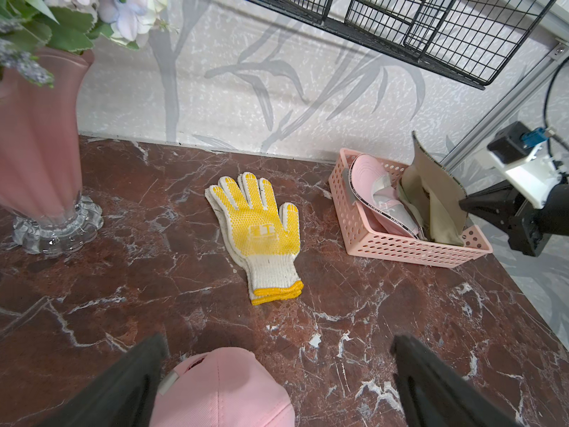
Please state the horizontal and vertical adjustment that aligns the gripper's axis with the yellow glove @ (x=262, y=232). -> Left 2.4cm, down 12.2cm.
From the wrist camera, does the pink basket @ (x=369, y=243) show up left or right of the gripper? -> Right.
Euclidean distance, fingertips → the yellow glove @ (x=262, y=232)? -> About 31.0cm.
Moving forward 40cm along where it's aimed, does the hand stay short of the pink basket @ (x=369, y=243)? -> No.
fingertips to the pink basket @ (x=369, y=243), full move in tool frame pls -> Right 16.2cm, down 14.8cm, forward 28.9cm.
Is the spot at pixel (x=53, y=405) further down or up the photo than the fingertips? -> Down.
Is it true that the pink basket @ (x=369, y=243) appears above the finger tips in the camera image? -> Yes.
